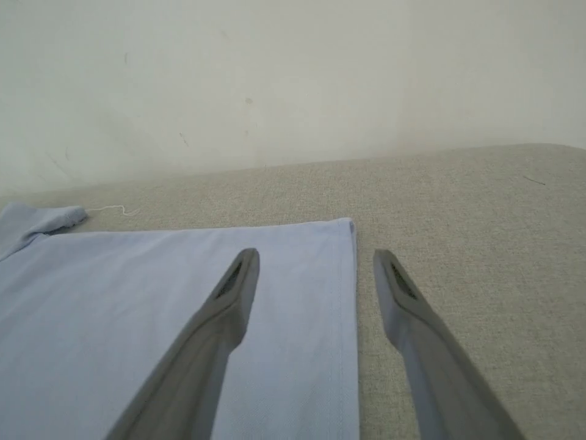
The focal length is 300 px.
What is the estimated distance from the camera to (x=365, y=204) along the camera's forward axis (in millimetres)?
289

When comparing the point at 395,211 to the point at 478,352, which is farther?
the point at 395,211

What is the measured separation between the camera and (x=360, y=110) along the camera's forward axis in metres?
0.45

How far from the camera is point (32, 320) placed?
9.90 inches

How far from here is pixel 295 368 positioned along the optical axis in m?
0.18

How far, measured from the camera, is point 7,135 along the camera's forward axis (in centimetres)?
56.9

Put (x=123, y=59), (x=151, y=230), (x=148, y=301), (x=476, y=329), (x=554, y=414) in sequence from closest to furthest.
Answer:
(x=554, y=414) → (x=476, y=329) → (x=148, y=301) → (x=151, y=230) → (x=123, y=59)

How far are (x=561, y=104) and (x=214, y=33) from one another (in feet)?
1.66

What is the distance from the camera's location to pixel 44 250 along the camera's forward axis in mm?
322

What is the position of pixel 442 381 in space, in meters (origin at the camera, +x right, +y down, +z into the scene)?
(0.030, 0.033, 0.058)

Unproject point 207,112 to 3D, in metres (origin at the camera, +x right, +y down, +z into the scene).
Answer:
(-0.134, -0.170, 0.486)

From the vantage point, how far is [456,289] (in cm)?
20.1

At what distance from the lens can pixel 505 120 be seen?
43.0cm

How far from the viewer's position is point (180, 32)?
0.41 metres

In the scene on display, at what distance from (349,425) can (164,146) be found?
517 mm

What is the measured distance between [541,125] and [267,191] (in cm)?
43.6

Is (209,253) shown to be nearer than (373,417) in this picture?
No

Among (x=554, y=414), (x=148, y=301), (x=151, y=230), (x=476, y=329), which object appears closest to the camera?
(x=554, y=414)

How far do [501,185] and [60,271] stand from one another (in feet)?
1.41

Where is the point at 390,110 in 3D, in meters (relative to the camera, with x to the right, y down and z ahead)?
(0.148, -0.166, 0.446)

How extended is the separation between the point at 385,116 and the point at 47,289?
457 mm

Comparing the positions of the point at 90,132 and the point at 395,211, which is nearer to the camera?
the point at 395,211

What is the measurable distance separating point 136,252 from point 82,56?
35.1 centimetres
